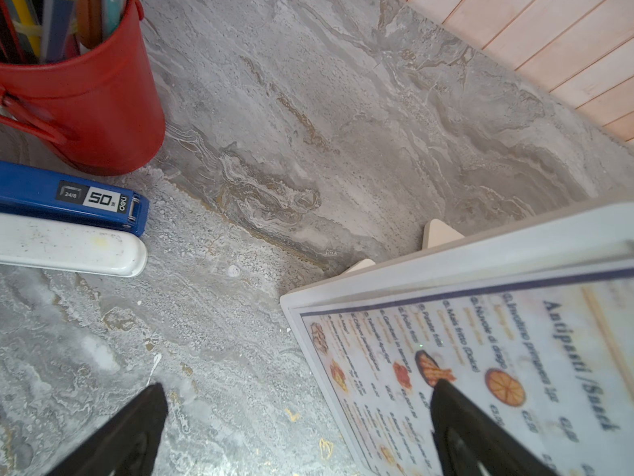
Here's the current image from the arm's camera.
If the old menu @ column 512, row 337 and the red pencil cup @ column 87, row 103 swapped places, which way would the red pencil cup @ column 87, row 103 have to move across the image, left or right? right
In the camera's view, shifting the gripper which way, right or left, would widen the sideways gap to the old menu @ column 512, row 337? left
Hooking the red pencil cup @ column 87, row 103 and towing it rightward across the picture would take it which way, toward the centre or away from the centre? toward the centre
